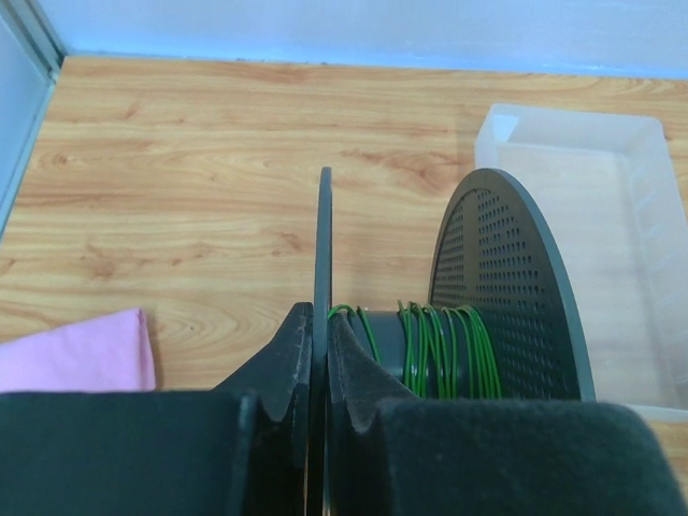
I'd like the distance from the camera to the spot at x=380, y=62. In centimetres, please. Roughly 57.0 centimetres
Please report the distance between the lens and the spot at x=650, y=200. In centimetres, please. Roughly 47.6 centimetres
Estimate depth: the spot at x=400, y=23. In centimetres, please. Roughly 52.8 centimetres
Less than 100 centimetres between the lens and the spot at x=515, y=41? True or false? True
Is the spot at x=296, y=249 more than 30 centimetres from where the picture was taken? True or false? True
